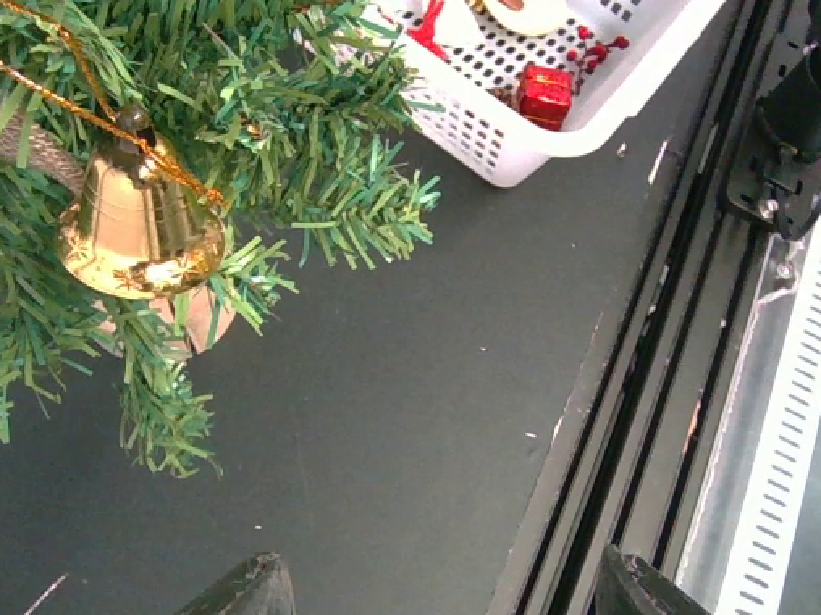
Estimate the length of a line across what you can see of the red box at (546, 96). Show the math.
Physical size ≈ 3.8 cm
Edge pixels: (518, 88), (570, 104)
Apparent size = √((570 - 518)² + (104 - 88)²) = 54 px
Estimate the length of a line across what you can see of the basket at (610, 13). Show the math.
Physical size ≈ 19.3 cm
Edge pixels: (419, 124), (707, 23)
Apparent size = √((707 - 419)² + (124 - 23)²) = 305 px
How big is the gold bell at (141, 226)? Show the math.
Physical size ≈ 3.1 cm
Edge pixels: (92, 286), (179, 182)
Apparent size = √((179 - 92)² + (286 - 182)²) = 136 px
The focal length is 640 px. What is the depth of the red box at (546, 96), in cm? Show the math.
Distance from the camera = focal length × physical size / apparent size = 640 × 3.8 / 54 = 45.0 cm
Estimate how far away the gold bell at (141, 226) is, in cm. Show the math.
Distance from the camera = focal length × physical size / apparent size = 640 × 3.1 / 136 = 14.6 cm
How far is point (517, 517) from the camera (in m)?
0.383
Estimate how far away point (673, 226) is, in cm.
47.7
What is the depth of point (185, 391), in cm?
24.2
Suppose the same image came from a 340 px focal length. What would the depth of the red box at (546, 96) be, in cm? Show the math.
Distance from the camera = focal length × physical size / apparent size = 340 × 3.8 / 54 = 23.9 cm
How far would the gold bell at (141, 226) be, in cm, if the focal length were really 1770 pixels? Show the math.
Distance from the camera = focal length × physical size / apparent size = 1770 × 3.1 / 136 = 40.3 cm
